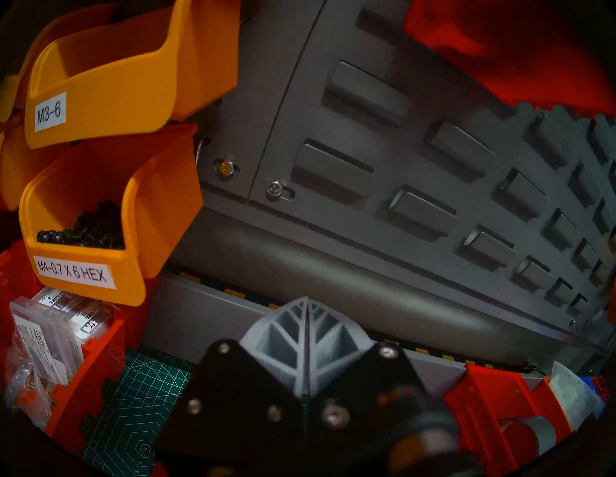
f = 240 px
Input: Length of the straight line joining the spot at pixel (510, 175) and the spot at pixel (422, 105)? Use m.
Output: 0.09m
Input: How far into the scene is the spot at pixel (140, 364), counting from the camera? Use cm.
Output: 23cm
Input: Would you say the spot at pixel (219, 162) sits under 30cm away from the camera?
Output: Yes
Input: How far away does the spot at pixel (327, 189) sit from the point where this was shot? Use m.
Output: 0.16m
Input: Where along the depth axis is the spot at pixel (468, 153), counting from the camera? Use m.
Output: 0.14m
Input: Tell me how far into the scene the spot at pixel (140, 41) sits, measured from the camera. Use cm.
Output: 10cm
